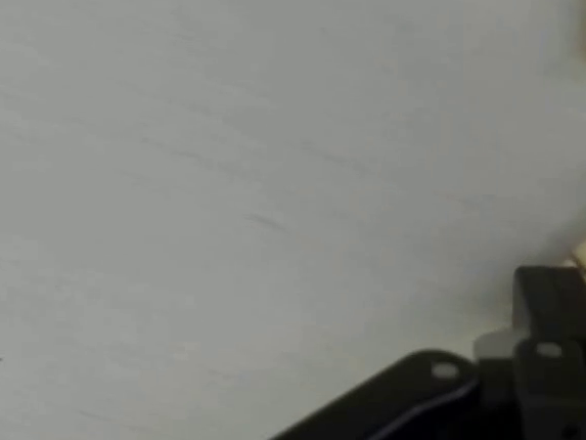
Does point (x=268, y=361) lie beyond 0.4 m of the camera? No.
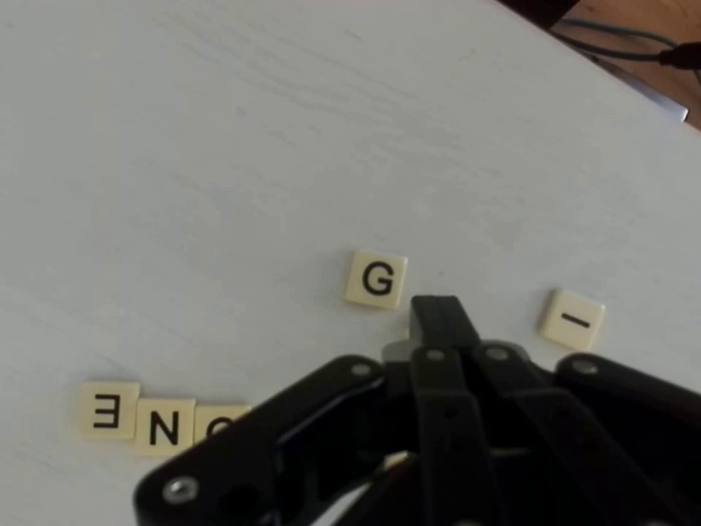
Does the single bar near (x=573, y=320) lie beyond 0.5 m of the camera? No.
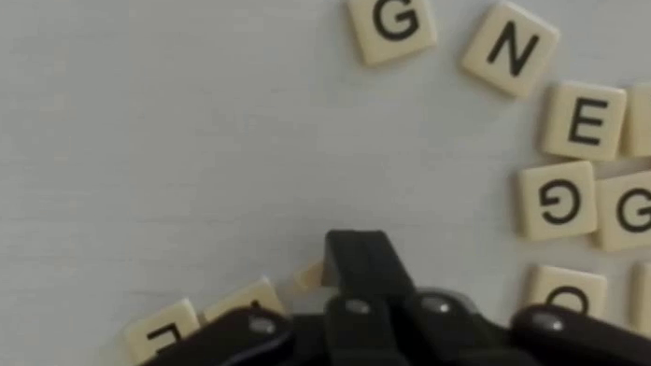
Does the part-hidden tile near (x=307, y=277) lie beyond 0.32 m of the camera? No.
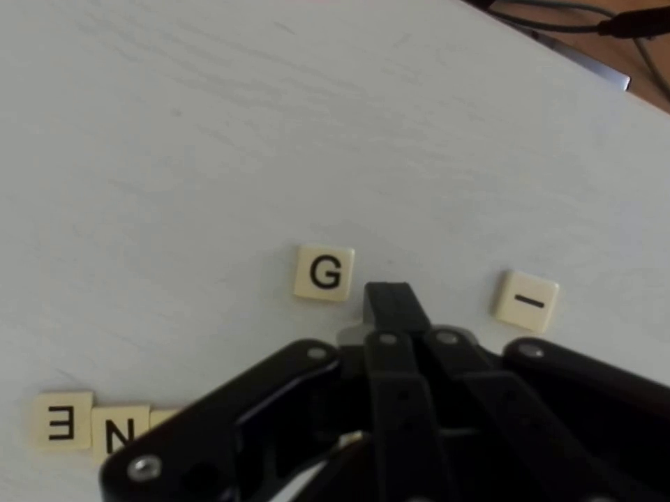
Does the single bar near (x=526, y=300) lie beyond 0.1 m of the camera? Yes.
